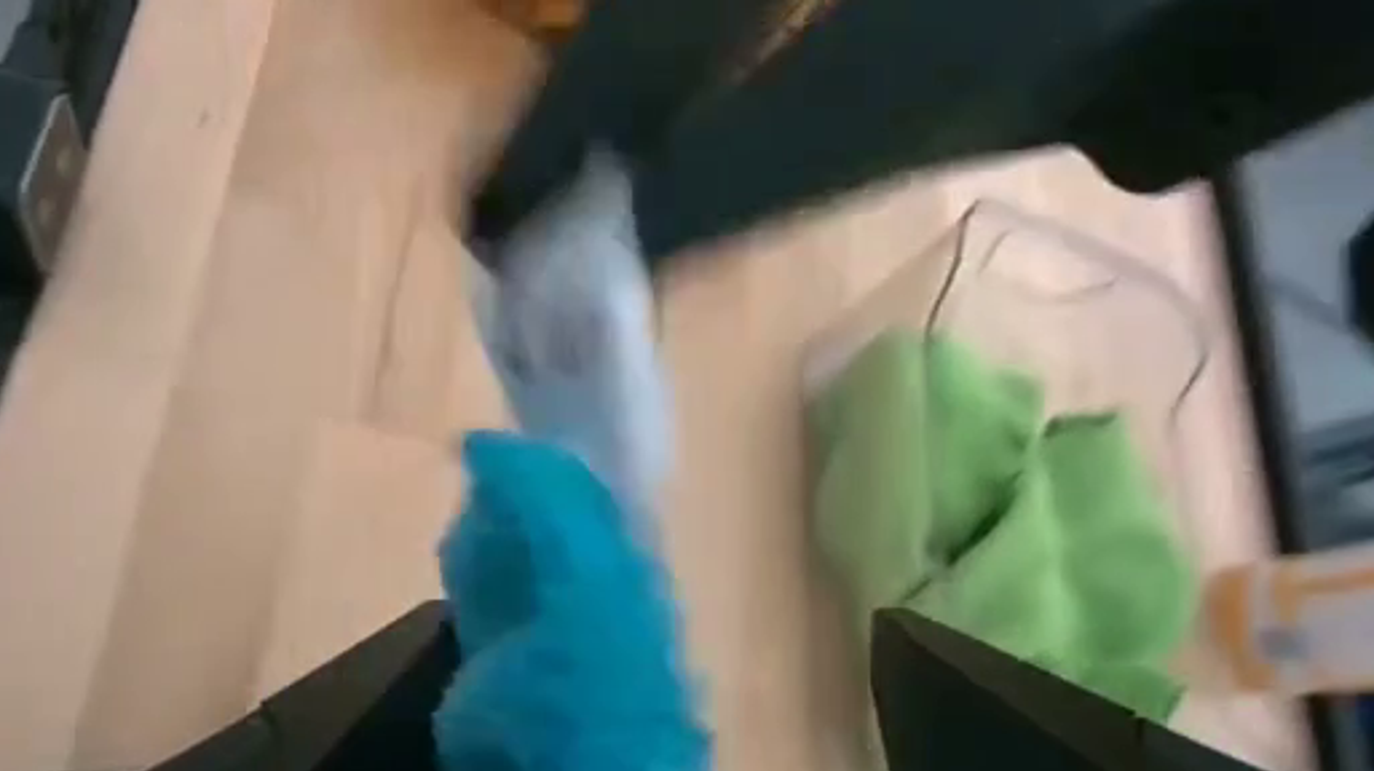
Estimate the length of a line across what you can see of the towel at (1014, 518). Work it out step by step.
Real size ≈ 17.3 cm
Edge pixels: (818, 461), (1194, 571)
Apparent size = sqrt((1194 - 818)^2 + (571 - 461)^2) = 392 px
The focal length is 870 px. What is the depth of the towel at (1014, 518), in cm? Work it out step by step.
Distance from the camera = focal length * real size / apparent size = 870 * 17.3 / 392 = 38.4 cm
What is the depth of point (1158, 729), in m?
0.073
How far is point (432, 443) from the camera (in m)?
0.328
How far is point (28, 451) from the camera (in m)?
0.266
